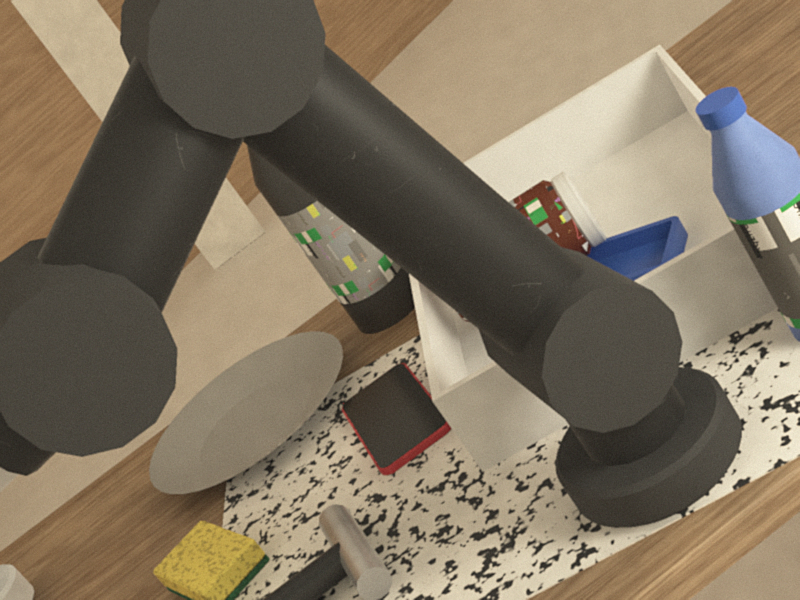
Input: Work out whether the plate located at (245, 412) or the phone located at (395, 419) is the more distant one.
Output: plate
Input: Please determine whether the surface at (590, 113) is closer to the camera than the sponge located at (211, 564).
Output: no
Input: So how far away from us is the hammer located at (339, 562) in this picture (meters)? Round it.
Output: 1.0
